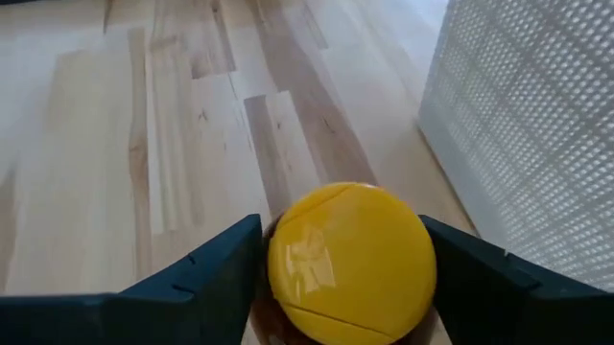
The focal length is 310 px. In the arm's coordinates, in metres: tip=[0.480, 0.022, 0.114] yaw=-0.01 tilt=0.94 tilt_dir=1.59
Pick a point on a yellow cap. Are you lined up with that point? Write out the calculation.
Yellow cap: at (352, 274)
Where the gripper would land if lowered vertically: (343, 227)
Gap right in the image ≈ 0.000 m
Gap up in the image ≈ -0.022 m
Image right, in the arm's axes = (cos(yaw), sin(yaw)) = (cos(-0.01), sin(-0.01)) = (1.000, -0.010)
Image up, in the arm's axes = (-sin(yaw), cos(yaw)) = (0.010, 1.000)
Move = gap right × image right + gap up × image up = 0.000 × (1.000, -0.010) + (-0.022) × (0.010, 1.000) = (0.000, -0.022) m
Target = tip + move = (0.480, 0.022) + (0.000, -0.022) = (0.480, 0.000) m
Length of the move = √(0.000² + (-0.022)²) = 0.022 m
Lined up (within 0.02 m)? 0.022 ≥ 0.02, so no
